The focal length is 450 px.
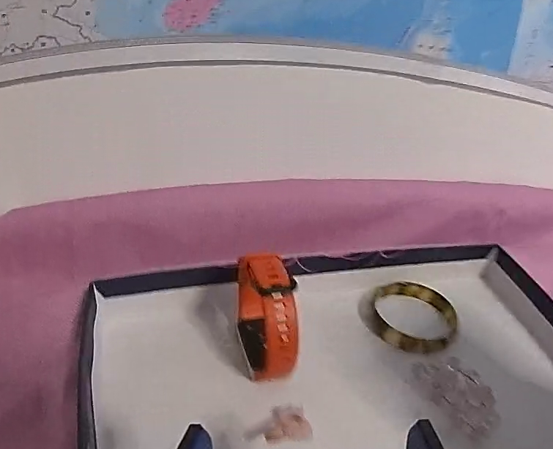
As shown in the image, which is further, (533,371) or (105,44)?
(105,44)

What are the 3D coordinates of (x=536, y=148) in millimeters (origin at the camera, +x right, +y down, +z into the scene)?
(267, -93, 415)

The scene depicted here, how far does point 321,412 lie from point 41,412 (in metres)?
0.15

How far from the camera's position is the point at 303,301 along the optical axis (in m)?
0.29

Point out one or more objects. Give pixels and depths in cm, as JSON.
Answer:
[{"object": "shallow white dark-rimmed tray", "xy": [540, 314], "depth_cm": 28.0}]

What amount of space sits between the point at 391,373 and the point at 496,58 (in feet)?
0.97

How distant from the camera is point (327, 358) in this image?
0.25 meters

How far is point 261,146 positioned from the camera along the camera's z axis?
346mm

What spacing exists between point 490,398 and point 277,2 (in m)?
0.29

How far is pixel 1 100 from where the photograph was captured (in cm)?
26.9

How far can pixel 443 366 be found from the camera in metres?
0.25

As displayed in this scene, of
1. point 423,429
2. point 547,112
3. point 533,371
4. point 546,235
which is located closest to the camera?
point 423,429

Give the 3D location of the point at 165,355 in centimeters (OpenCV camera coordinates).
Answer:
(-6.3, 7.2, 24.2)

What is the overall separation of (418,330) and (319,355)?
2.82 inches

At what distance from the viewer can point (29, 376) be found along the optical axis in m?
0.22

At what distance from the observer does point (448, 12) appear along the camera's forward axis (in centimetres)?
32.2

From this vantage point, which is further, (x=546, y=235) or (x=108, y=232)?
(x=546, y=235)

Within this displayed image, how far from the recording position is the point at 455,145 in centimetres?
39.0
